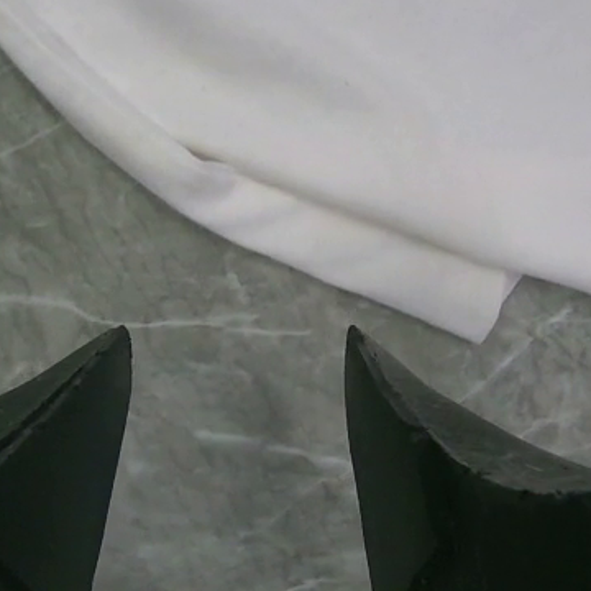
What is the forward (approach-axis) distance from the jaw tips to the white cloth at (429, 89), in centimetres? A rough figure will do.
12 centimetres

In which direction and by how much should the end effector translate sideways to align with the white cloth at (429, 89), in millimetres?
67 millimetres right

